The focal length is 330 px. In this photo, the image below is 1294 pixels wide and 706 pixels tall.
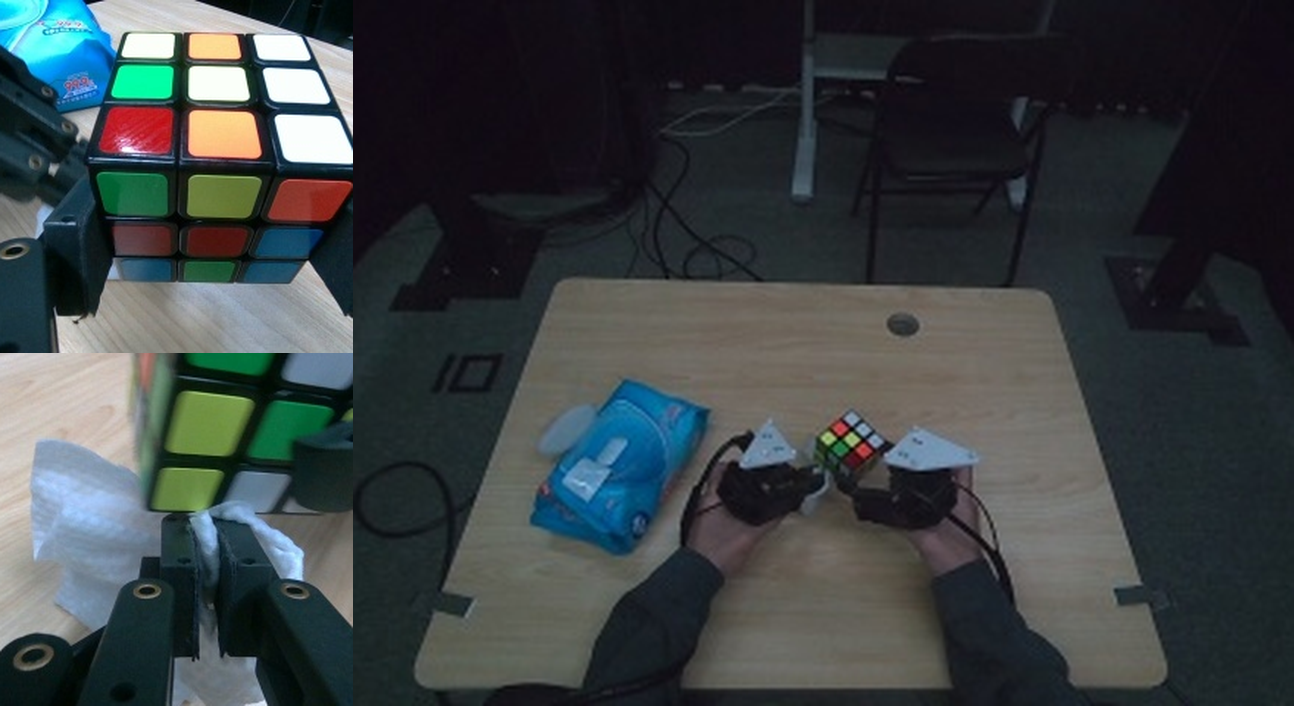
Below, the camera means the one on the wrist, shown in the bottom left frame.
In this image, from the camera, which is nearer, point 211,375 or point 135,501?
point 211,375

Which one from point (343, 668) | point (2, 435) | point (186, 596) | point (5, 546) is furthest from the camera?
point (2, 435)

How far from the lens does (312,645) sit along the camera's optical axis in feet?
0.185

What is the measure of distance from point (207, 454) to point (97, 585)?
2.44 inches

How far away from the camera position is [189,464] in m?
0.104

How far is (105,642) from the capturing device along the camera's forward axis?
57 mm

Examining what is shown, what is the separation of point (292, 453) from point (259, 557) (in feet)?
0.150

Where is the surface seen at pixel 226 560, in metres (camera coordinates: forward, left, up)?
(0.082, -0.012, -0.008)

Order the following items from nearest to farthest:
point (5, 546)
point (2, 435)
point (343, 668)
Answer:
1. point (343, 668)
2. point (5, 546)
3. point (2, 435)

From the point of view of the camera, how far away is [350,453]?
0.096m

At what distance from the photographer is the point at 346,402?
0.096m

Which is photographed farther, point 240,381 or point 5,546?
point 5,546

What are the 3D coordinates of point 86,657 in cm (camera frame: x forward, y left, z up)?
(6.5, 1.8, -2.5)

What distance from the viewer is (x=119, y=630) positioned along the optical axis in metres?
0.060

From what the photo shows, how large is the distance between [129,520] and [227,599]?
0.136ft

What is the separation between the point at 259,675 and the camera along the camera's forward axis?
7.5 centimetres

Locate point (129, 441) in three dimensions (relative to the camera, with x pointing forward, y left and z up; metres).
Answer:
(0.219, 0.031, 0.058)

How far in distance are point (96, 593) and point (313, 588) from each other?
0.081m

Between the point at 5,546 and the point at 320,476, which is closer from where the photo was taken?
the point at 320,476

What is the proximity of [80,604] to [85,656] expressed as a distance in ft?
0.225

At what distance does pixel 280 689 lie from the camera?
67mm

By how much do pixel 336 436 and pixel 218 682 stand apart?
0.078 metres

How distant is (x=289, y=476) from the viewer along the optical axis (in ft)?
0.377
